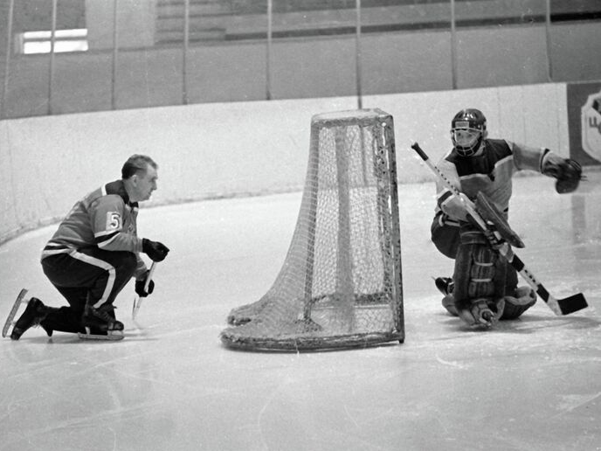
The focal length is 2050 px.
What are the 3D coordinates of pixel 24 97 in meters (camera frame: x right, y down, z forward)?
(-2.33, -1.08, 17.22)

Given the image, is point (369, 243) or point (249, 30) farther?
point (249, 30)

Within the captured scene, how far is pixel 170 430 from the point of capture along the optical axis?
6169 mm

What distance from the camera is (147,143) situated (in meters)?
18.6

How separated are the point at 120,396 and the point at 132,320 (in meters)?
2.75

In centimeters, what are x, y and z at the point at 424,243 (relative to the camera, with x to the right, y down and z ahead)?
(81, 12, 1335)

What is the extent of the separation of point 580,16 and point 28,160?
690cm

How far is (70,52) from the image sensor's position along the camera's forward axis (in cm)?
1847

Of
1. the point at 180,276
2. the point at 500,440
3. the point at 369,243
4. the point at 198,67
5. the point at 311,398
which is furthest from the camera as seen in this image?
the point at 198,67

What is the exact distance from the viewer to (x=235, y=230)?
15.2m

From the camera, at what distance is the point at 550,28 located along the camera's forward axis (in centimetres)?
2052

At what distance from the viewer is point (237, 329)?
27.9 feet

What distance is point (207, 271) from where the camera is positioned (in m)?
12.1

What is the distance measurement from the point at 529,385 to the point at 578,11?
14.4m

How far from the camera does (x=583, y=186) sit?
1813 cm

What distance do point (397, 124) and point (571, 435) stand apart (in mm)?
14432

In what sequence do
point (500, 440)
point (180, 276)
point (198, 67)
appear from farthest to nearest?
point (198, 67) > point (180, 276) > point (500, 440)

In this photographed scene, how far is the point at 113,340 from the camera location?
29.2 feet

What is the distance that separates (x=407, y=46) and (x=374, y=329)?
41.4ft

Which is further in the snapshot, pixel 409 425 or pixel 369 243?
pixel 369 243

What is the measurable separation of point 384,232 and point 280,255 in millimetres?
4694

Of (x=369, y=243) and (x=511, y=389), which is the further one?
(x=369, y=243)

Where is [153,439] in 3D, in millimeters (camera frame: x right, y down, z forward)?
(-433, 628, 6021)
